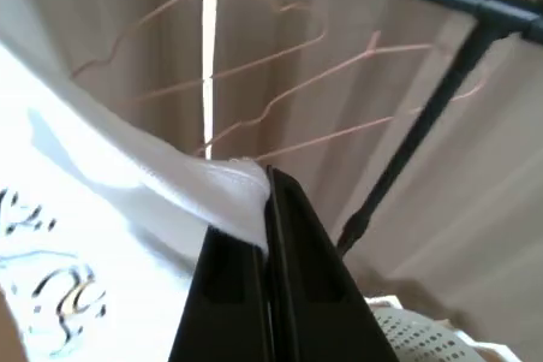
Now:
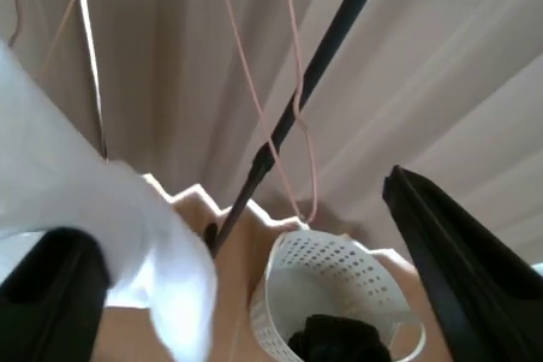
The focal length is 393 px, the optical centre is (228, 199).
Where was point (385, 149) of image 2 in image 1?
[492, 232]
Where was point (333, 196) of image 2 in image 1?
[432, 277]
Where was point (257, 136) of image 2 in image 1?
[353, 201]
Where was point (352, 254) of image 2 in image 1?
[451, 344]
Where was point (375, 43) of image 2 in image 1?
[481, 124]
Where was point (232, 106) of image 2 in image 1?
[329, 175]
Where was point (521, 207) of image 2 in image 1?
out of view
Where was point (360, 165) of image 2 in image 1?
[464, 246]
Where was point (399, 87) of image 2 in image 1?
[509, 168]
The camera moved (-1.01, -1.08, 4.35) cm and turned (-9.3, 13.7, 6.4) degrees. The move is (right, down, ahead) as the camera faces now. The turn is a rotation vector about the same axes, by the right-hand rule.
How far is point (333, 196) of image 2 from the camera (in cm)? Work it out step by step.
Same point in image 1: (432, 277)
Lens distortion: small
Without the rotation = (432, 277) rotated by (9.3, -13.7, -6.4) degrees = (325, 192)
Disparity in x = 325 − 333 = -8 px, too small to triangulate
Estimated depth ≈ 120.3 cm
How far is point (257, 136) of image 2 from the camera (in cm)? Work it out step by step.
Same point in image 1: (353, 201)
Lens distortion: small
Without the rotation = (353, 201) rotated by (9.3, -13.7, -6.4) degrees = (252, 129)
Disparity in y = 129 − 136 = -7 px, too small to triangulate
Estimated depth ≈ 98.9 cm
